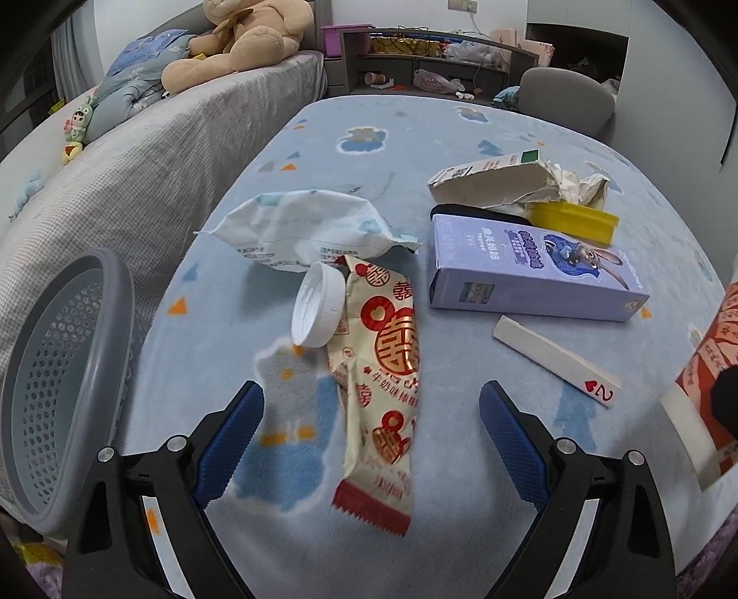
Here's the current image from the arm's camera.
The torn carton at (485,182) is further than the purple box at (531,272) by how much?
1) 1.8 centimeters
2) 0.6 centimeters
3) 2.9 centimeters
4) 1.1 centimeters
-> 3)
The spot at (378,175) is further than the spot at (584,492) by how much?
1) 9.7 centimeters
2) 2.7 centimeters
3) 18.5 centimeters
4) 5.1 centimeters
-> 3)
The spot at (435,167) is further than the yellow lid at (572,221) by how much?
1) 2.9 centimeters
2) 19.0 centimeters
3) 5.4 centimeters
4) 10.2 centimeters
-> 4)
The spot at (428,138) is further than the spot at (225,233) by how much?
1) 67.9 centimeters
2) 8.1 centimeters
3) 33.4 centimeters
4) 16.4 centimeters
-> 4)
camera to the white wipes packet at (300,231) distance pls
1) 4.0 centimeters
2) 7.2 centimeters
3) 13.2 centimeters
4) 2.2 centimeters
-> 3)
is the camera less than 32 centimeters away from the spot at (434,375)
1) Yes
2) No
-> 1)
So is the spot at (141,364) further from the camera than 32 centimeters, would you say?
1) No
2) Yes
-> 1)
